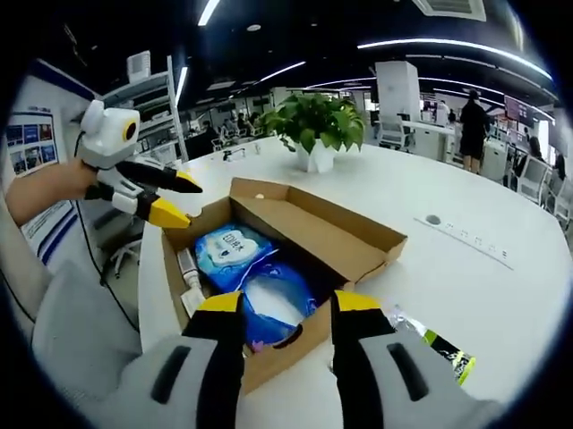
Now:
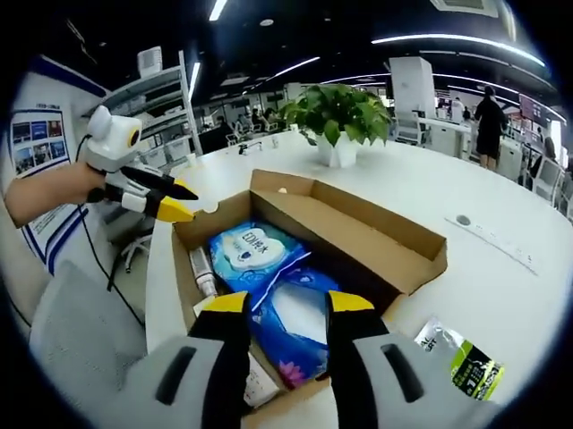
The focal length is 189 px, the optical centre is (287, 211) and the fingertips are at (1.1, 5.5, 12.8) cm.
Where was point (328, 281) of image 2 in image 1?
[292, 273]
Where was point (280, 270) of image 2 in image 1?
[252, 264]
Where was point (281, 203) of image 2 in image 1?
[257, 208]
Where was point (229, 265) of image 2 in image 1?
[211, 262]
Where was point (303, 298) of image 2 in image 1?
[271, 287]
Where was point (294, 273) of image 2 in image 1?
[265, 267]
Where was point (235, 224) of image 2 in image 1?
[217, 227]
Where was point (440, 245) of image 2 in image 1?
[399, 241]
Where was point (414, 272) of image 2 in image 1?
[368, 265]
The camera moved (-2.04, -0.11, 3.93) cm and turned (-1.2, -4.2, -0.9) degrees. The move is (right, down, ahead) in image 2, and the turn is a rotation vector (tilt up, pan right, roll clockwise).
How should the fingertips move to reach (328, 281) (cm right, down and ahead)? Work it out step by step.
Same point in image 1: (292, 273)
Lens distortion: too large to triangulate
Depth by eye ≈ 17.8 cm
Right of the camera ≈ 4.1 cm
Down from the camera ≈ 7.1 cm
Offset = (right, down, depth) - fingertips = (4.1, 7.1, 17.8) - (1.1, 5.5, 12.8) = (3.0, 1.6, 5.0) cm
Between the fingers? no
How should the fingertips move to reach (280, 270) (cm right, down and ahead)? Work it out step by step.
Same point in image 1: (252, 264)
Lens distortion: too large to triangulate
Depth by eye ≈ 19.9 cm
Right of the camera ≈ -0.8 cm
Down from the camera ≈ 6.5 cm
Offset = (right, down, depth) - fingertips = (-0.8, 6.5, 19.9) - (1.1, 5.5, 12.8) = (-1.9, 1.0, 7.1) cm
Between the fingers? no
